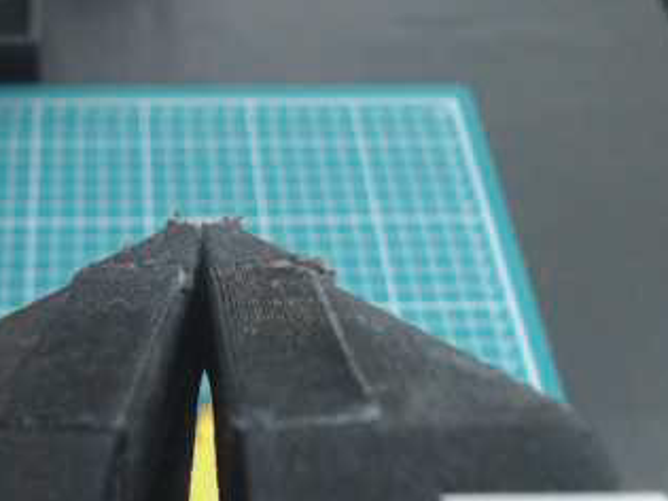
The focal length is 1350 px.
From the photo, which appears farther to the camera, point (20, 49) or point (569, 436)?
point (20, 49)

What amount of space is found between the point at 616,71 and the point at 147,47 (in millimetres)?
229

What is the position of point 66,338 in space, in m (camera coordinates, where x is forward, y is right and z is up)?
(0.100, -0.020, -0.007)

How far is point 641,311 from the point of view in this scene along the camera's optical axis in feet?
1.852

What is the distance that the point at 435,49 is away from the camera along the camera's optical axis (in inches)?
26.17

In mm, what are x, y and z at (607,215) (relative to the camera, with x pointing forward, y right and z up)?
(601, 119, 15)

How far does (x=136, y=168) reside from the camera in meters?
0.583

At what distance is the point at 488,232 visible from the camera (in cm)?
58.2

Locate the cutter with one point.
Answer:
(202,478)

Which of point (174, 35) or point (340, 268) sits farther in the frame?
point (174, 35)

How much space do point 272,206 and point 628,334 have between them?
0.155 m

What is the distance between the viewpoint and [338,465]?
7.6cm

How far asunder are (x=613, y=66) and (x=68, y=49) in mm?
266

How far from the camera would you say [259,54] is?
64.6cm

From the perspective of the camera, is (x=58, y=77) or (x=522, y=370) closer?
(x=522, y=370)

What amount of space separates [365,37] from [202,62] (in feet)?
0.277

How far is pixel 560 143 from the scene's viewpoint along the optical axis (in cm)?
62.9

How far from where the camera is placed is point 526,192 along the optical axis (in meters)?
0.604
